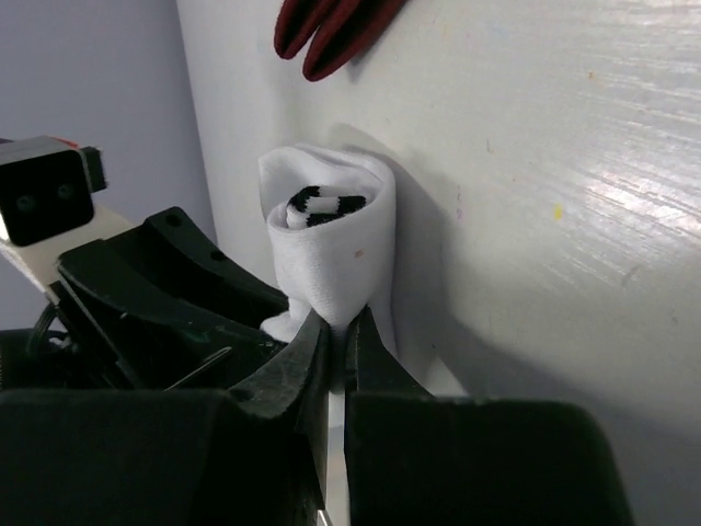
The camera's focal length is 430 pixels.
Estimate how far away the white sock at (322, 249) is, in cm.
13.6
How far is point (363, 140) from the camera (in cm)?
15.5
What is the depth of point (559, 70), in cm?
7.7
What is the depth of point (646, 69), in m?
0.064
